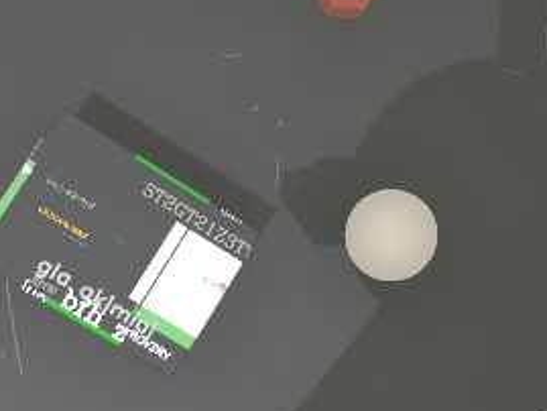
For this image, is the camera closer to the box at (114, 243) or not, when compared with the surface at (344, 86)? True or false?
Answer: true
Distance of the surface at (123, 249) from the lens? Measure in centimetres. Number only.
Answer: 34.2
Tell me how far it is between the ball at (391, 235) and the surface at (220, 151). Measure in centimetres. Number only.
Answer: 8.6
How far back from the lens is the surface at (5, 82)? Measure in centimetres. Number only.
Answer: 37.6
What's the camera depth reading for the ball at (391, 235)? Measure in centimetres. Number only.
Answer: 35.7
